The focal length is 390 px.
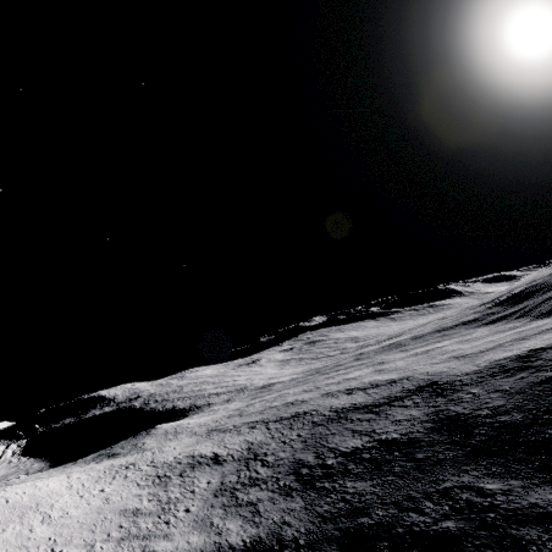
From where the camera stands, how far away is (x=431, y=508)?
37897mm

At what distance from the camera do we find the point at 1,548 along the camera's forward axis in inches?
1873

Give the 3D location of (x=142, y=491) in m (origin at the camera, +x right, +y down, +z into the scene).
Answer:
(-21.19, 34.57, 62.78)

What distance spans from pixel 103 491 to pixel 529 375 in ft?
229

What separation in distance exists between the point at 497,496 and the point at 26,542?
5472 cm

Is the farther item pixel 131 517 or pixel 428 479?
pixel 131 517

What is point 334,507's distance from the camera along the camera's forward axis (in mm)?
45017

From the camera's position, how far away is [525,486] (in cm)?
3511

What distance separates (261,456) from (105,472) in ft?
104

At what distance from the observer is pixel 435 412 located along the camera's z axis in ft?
196

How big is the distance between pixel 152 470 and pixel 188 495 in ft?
56.0

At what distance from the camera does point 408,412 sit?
2533 inches

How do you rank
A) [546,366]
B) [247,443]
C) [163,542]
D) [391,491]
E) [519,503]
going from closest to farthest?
[519,503] < [391,491] < [163,542] < [546,366] < [247,443]

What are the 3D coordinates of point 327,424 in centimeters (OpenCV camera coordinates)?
(986, 2791, 7260)

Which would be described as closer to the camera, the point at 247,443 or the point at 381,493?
the point at 381,493

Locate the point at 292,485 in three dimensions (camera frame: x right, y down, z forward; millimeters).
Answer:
(2379, 28784, 53225)

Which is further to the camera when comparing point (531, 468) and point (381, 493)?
point (381, 493)

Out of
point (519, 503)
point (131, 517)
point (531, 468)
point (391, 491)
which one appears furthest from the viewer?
point (131, 517)

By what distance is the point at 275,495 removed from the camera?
171 feet

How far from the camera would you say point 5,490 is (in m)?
65.3

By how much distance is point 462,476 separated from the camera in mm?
40693

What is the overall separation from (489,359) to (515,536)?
52.2 meters

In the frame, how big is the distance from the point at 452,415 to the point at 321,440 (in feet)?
71.4
